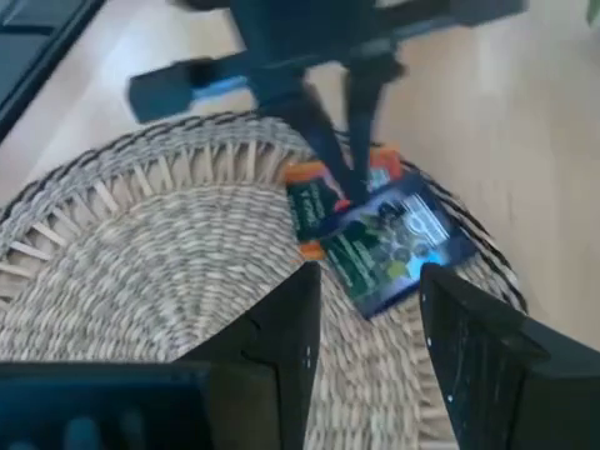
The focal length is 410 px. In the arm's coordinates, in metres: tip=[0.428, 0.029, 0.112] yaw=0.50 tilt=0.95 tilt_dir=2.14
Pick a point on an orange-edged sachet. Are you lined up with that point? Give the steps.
Orange-edged sachet: pixel (304, 205)
Where the gripper would land if it went straight down: (371, 382)
Gap right in the picture ≈ -0.035 m
Gap up in the picture ≈ 0.102 m
Picture right, in the arm's axes = (cos(yaw), sin(yaw)) = (cos(0.50), sin(0.50)) = (0.878, 0.479)
Picture up, in the arm's axes = (-sin(yaw), cos(yaw)) = (-0.479, 0.878)
Move = gap right × picture right + gap up × picture up = -0.035 × (0.878, 0.479) + 0.102 × (-0.479, 0.878) = (-0.080, 0.073) m
Goal = tip + move = (0.428, 0.029) + (-0.080, 0.073) = (0.348, 0.102) m
Distance to move = √((-0.080)² + 0.073²) = 0.108 m
Lined up (within 0.02 m)? 0.108 ≥ 0.02, so no
